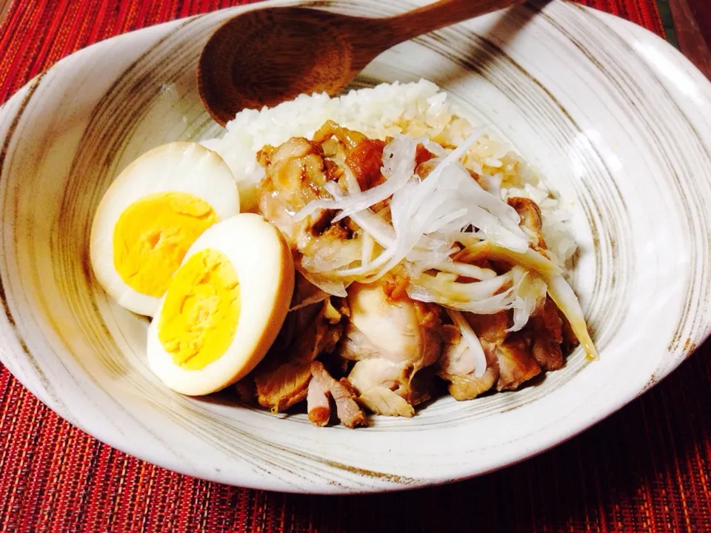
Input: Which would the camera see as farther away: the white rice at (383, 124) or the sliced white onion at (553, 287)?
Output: The white rice
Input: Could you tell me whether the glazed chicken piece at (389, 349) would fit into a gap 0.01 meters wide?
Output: No
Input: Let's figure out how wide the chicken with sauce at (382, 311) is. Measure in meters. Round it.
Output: Approximately 0.09 meters
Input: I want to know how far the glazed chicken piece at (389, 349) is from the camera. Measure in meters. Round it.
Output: Approximately 0.21 meters
